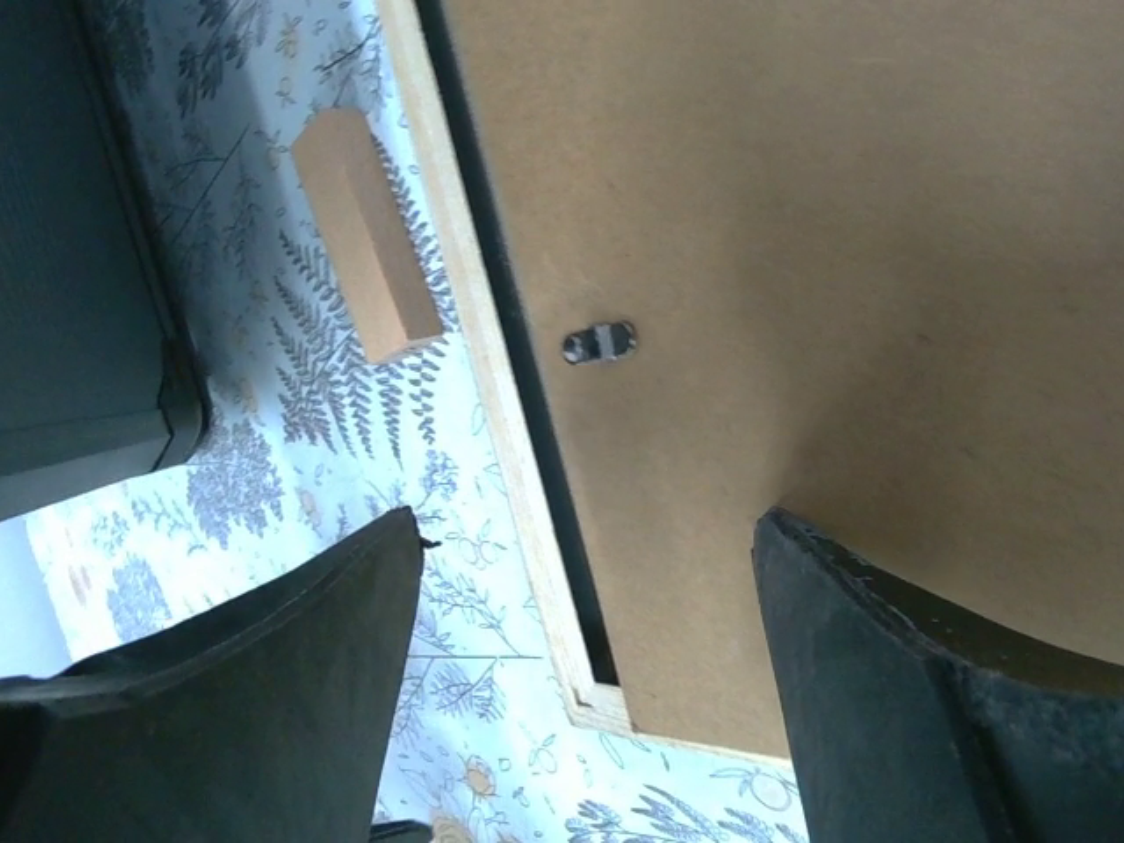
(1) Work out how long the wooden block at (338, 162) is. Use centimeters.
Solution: The length of the wooden block at (338, 162) is about 7.6 cm.
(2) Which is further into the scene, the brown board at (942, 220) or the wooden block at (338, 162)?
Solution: Of the brown board at (942, 220) and the wooden block at (338, 162), the one sitting further away is the wooden block.
